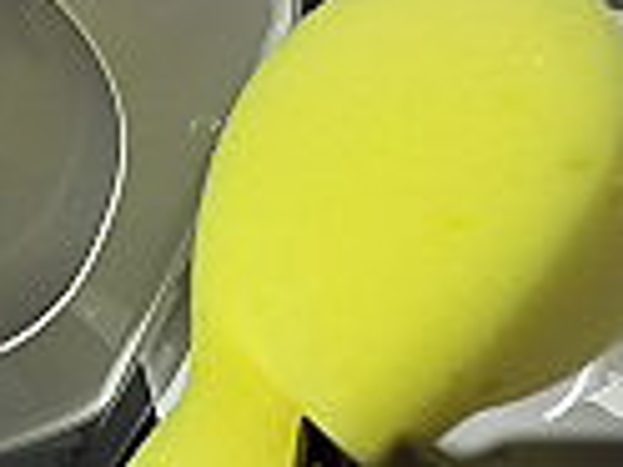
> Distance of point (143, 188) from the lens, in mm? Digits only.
230
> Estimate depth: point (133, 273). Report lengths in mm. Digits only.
258
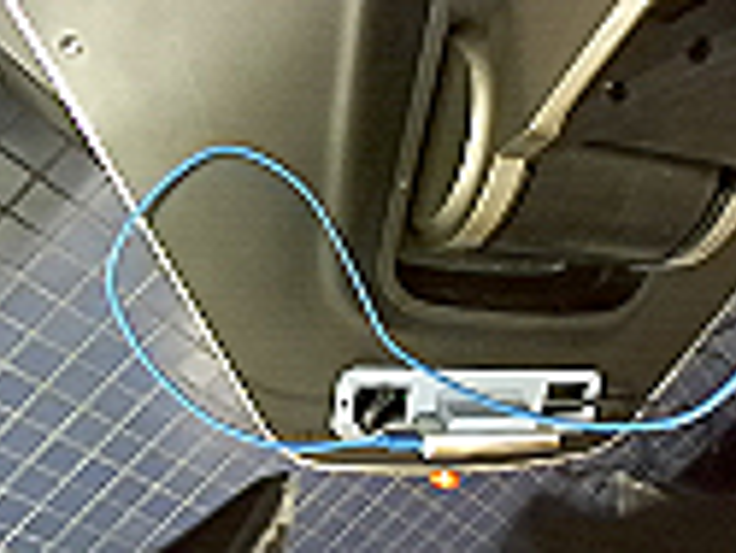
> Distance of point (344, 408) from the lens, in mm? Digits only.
364
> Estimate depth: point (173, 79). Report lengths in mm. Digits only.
281
